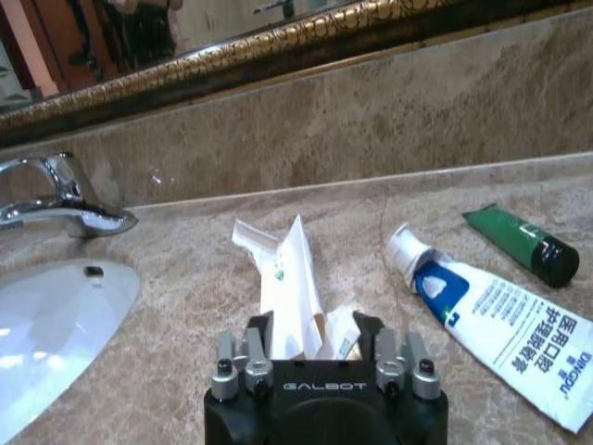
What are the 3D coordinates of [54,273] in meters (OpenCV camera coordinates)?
(-0.400, 0.053, 0.489)

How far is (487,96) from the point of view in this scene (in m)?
0.369

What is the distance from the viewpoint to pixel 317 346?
20.0 centimetres

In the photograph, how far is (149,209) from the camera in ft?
1.868

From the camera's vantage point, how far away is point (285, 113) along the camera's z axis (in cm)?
44.7

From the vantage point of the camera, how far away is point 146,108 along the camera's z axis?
1.680ft

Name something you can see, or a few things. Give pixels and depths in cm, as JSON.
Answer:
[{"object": "small green tube", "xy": [519, 243], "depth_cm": 25.1}, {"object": "chrome faucet", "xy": [56, 209], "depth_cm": 46.9}, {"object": "flat white packet", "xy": [292, 278], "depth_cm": 25.8}]

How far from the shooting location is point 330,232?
14.26 inches

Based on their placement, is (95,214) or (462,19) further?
(95,214)

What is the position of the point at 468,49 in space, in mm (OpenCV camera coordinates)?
(204, -162, 359)

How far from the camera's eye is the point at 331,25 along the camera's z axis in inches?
14.94

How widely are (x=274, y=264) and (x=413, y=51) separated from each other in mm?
269

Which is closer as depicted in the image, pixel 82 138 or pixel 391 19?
pixel 391 19

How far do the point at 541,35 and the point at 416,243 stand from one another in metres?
0.257

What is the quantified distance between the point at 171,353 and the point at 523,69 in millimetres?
447

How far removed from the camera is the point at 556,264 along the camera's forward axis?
223mm

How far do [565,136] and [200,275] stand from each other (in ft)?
1.499

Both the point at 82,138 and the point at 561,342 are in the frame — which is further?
the point at 82,138
